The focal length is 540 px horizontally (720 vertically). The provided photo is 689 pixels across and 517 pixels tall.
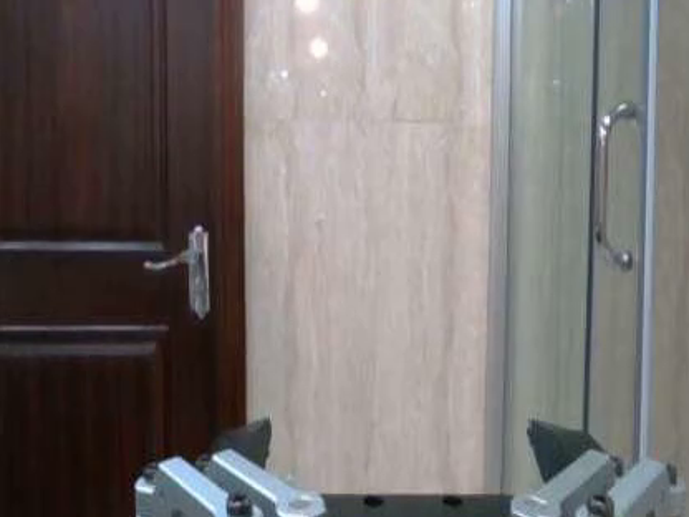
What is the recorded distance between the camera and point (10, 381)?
3.942 feet

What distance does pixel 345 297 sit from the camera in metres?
1.11

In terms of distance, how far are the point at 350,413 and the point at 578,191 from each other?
0.58m

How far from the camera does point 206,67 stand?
117.0 cm

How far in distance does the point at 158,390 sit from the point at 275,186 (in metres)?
0.44

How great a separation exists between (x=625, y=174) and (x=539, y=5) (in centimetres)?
50.3

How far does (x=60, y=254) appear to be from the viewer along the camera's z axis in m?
1.19

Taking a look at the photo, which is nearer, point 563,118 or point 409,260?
point 563,118

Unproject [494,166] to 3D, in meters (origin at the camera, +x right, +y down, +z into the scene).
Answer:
(0.310, -0.144, 1.099)

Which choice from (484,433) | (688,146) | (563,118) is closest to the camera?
(563,118)

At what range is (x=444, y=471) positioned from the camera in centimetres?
113.7

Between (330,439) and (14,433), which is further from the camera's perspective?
(14,433)

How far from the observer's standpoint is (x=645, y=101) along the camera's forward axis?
2.090 ft

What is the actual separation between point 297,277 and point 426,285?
26.8cm

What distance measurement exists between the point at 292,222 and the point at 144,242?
342 mm

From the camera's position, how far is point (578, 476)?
0.477ft

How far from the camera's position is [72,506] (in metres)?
1.22

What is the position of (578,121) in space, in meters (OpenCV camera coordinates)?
(0.348, -0.153, 0.780)

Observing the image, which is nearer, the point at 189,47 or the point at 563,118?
the point at 563,118

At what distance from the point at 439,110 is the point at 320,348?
443 mm

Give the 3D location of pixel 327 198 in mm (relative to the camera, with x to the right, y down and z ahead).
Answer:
(-35, -93, 1101)

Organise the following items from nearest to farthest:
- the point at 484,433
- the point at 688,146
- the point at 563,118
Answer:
the point at 563,118
the point at 688,146
the point at 484,433

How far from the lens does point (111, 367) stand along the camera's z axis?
120.7 cm
